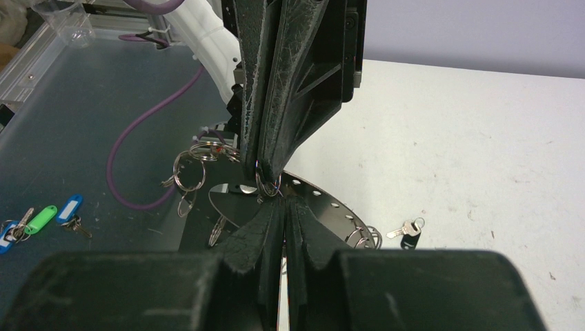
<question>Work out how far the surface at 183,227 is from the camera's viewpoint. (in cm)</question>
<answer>about 45.4 cm</answer>
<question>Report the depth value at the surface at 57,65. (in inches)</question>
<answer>about 24.8 in</answer>
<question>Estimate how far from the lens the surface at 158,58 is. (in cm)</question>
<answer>about 65.1 cm</answer>
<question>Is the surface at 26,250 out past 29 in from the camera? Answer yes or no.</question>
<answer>no</answer>
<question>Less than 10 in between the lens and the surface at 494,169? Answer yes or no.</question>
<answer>no</answer>
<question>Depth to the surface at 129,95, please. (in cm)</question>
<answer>about 59.1 cm</answer>
